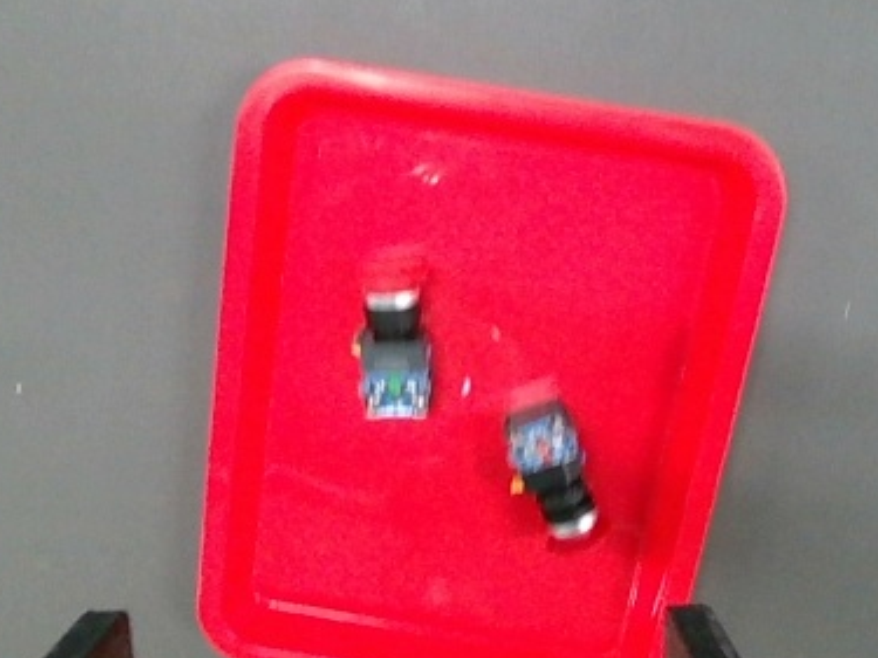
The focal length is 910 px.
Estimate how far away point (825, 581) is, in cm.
50.8
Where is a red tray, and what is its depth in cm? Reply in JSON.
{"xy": [476, 200], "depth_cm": 46.5}
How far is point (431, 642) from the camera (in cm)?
52.3
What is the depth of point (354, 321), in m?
0.485
